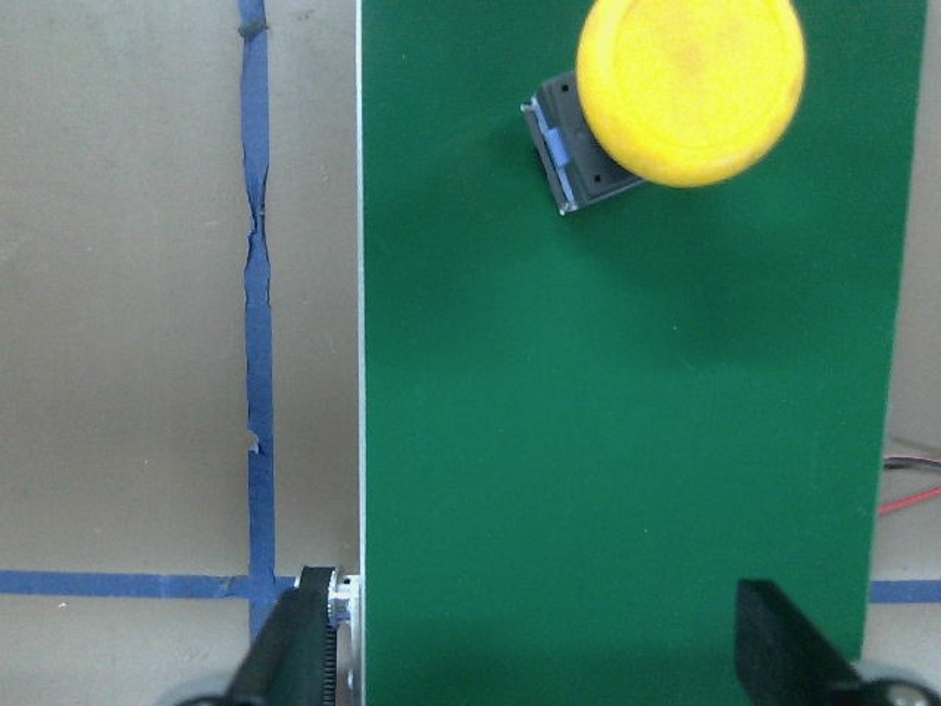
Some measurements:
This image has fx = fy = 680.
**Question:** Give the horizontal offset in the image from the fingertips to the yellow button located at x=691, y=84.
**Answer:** Right 28 millimetres.

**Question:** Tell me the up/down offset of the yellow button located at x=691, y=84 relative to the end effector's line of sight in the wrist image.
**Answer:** Up 110 millimetres.

